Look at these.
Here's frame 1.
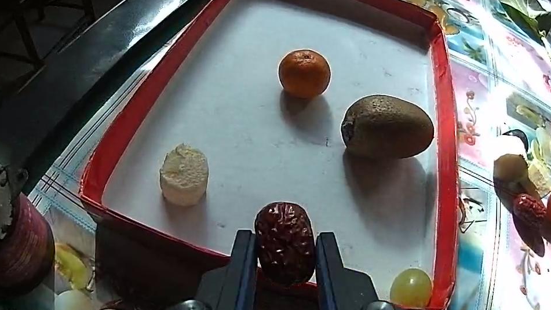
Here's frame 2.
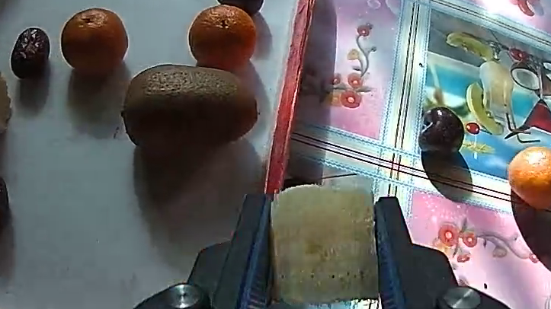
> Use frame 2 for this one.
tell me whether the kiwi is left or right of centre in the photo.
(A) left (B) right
A
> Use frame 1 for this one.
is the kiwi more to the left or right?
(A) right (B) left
A
